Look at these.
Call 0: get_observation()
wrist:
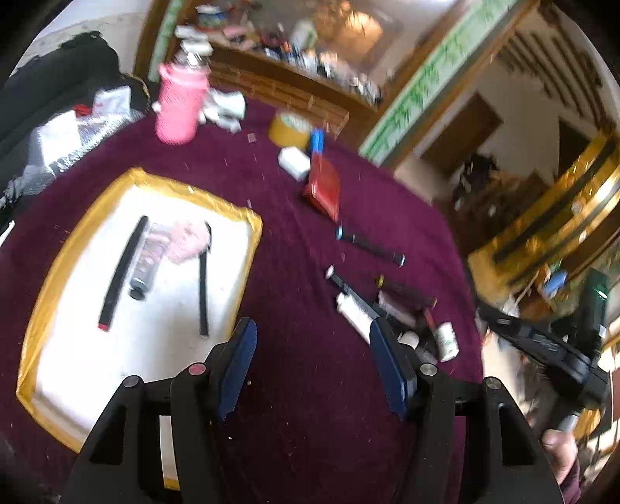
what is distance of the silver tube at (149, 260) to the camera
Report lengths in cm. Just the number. 20.4
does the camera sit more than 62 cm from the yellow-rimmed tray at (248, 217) No.
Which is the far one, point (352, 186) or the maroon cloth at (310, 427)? point (352, 186)
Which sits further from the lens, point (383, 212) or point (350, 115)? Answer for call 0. point (350, 115)
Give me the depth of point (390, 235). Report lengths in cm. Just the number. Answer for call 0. 47.6
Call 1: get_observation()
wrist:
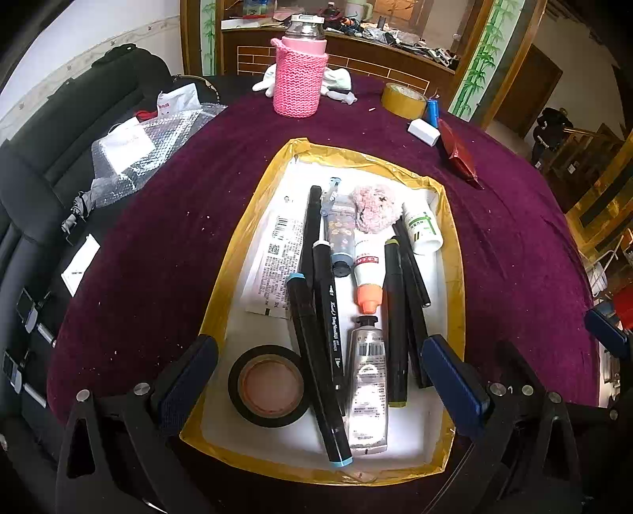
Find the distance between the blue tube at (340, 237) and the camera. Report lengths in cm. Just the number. 21.0
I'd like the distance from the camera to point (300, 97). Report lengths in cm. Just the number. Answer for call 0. 93.2
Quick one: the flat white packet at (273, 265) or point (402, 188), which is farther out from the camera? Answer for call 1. point (402, 188)
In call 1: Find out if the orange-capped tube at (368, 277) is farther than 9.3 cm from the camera Yes.
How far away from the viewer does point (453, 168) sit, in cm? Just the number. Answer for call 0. 399.5
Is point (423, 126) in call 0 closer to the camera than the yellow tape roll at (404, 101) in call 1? No.
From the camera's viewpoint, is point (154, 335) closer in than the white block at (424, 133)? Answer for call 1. Yes.
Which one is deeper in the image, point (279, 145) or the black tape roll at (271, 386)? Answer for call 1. point (279, 145)
